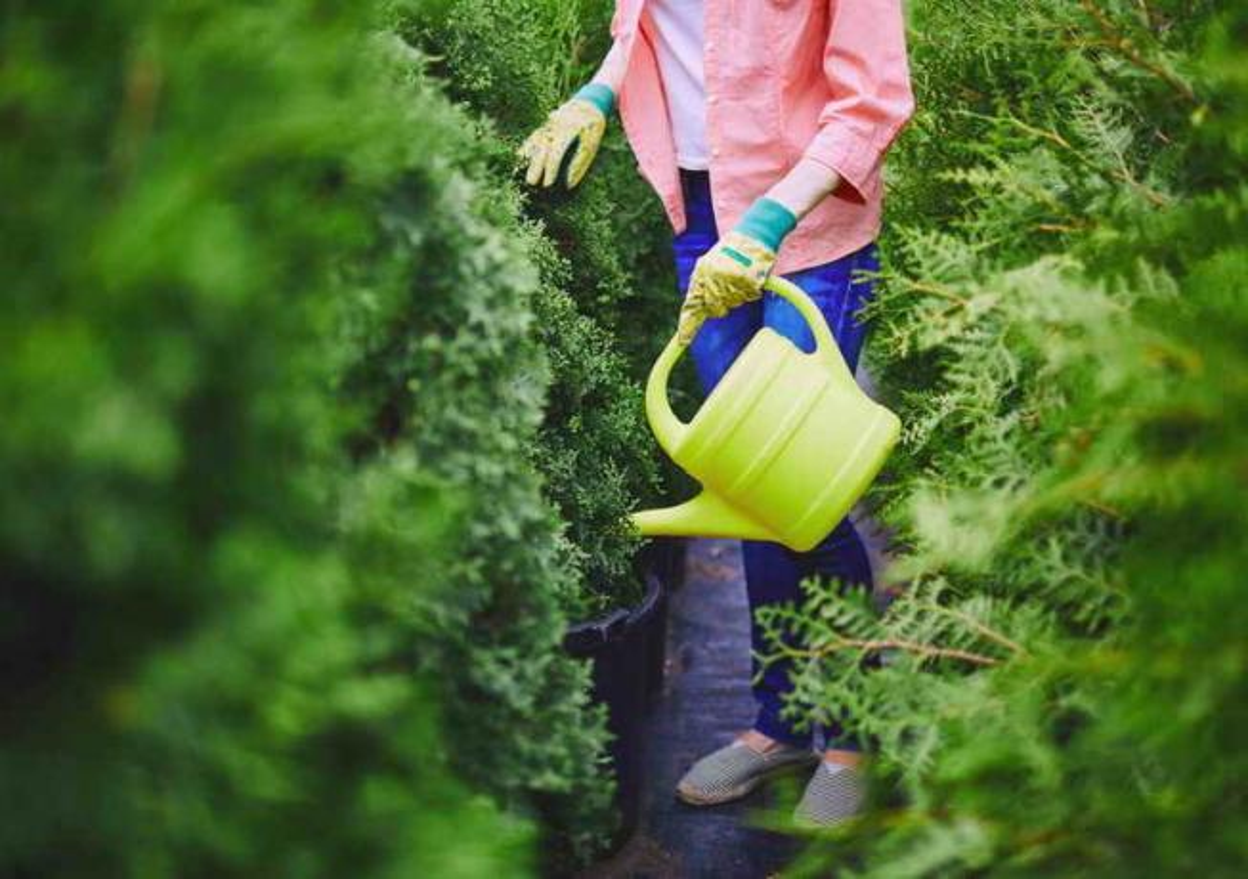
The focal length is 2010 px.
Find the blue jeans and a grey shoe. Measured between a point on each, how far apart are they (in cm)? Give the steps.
Blue jeans: pixel (713, 365), depth ≈ 308.7 cm
Grey shoe: pixel (738, 772), depth ≈ 321.2 cm
Offset in the image plane ≈ 64.7 cm
Depth offset = 321.2 - 308.7 = 12.5 cm
Total distance = √(offset in the image plane² + depth offset²) = √(64.7² + 12.5²) = 65.9 cm
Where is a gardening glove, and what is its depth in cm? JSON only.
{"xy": [736, 266], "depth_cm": 280.9}
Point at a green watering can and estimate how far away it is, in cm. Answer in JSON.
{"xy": [771, 440], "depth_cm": 270.3}
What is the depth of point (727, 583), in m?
4.246
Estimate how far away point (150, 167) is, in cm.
179.8
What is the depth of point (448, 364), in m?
2.163
